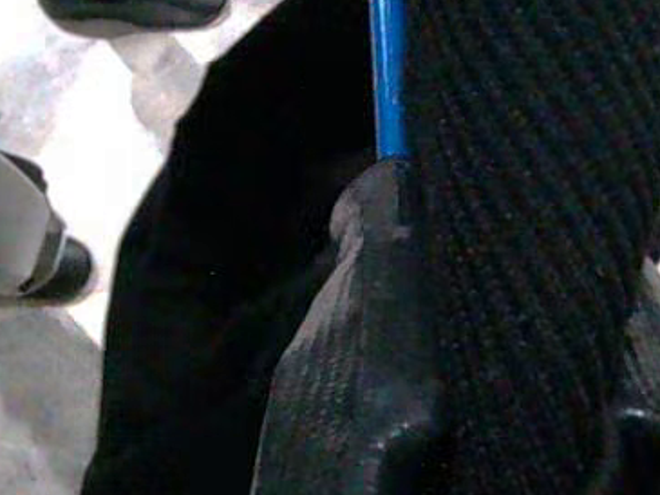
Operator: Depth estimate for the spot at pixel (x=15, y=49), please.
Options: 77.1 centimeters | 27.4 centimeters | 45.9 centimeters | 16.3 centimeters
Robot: 77.1 centimeters
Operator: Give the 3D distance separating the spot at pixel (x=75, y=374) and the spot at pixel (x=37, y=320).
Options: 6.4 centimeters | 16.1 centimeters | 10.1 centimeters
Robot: 6.4 centimeters
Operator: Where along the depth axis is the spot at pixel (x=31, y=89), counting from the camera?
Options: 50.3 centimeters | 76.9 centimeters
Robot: 76.9 centimeters
